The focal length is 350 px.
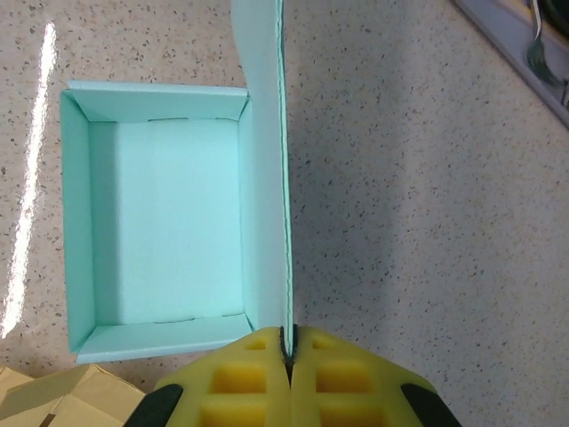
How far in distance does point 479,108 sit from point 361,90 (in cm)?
12.9

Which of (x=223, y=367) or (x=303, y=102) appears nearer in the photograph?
(x=223, y=367)

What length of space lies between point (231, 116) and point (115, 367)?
0.206 metres

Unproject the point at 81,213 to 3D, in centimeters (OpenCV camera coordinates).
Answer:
(-12.6, -0.2, 21.3)

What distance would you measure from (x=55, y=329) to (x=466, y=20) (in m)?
0.455

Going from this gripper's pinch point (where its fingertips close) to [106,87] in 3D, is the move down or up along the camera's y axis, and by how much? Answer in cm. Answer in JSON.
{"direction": "up", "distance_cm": 10.5}

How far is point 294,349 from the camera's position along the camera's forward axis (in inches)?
2.99

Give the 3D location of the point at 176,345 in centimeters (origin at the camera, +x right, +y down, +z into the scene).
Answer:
(-6.4, 7.5, 20.1)

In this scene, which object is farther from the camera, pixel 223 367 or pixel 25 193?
pixel 25 193

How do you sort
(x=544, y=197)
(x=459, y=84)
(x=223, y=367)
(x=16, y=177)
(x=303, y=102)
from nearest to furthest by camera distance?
(x=223, y=367), (x=16, y=177), (x=303, y=102), (x=459, y=84), (x=544, y=197)

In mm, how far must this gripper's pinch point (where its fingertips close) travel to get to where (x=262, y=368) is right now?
26

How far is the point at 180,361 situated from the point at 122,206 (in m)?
0.131

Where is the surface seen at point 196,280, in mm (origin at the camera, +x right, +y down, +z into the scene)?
(-61, 43, 235)

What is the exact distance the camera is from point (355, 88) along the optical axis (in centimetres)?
31.3

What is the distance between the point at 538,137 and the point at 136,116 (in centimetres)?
38.9

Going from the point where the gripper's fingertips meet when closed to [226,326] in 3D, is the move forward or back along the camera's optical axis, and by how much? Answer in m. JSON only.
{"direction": "forward", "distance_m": 0.132}

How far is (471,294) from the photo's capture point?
1.116ft

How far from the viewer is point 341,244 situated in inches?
12.12

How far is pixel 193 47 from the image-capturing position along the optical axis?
0.915 ft

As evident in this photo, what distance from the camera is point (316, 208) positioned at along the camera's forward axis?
0.303 metres

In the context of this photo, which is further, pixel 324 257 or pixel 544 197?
pixel 544 197

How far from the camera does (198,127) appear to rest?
0.235 metres

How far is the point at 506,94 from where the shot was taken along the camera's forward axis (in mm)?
354

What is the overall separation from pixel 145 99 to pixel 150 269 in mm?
108

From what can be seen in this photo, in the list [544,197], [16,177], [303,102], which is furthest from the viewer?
[544,197]

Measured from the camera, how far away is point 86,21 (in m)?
0.260

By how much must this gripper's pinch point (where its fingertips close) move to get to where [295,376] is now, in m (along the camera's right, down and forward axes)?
(0.000, -0.004, -0.027)
